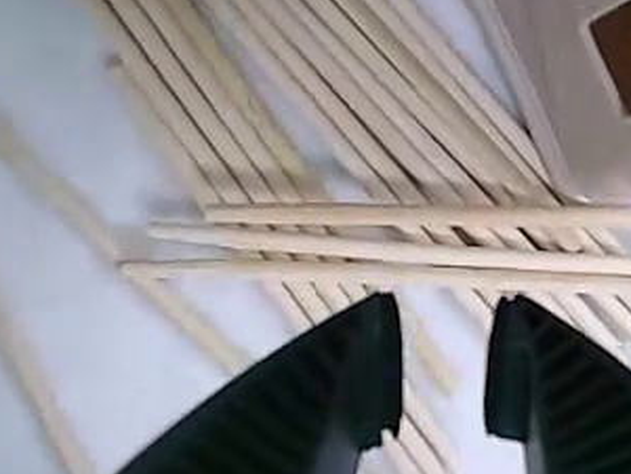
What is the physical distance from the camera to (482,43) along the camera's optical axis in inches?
9.98

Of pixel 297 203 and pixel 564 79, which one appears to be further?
pixel 297 203

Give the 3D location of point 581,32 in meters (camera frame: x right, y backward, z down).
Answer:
(0.055, -0.191, -0.042)

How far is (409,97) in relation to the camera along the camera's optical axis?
0.254 m

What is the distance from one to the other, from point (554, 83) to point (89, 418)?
0.485 feet

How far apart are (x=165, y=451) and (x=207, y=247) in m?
0.154

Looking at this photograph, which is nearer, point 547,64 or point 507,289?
point 547,64

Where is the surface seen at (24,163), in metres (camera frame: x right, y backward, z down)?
(-0.074, -0.258, -0.019)

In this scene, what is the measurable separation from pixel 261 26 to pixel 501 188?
0.252ft

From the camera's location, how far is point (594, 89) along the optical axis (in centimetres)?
20.0

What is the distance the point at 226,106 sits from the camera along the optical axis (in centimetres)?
25.5

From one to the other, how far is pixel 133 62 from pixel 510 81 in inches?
3.85

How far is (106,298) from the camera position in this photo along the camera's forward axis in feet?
0.855

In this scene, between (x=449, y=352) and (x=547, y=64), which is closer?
(x=547, y=64)

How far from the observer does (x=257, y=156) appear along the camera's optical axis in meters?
0.255

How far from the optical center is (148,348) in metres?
0.261

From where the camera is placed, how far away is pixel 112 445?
26.3 centimetres

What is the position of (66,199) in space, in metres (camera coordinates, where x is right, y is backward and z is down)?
(-0.064, -0.259, -0.010)

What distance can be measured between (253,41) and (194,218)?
0.049 meters

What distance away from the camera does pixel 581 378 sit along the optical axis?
115 mm

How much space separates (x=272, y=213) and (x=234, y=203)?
11 mm
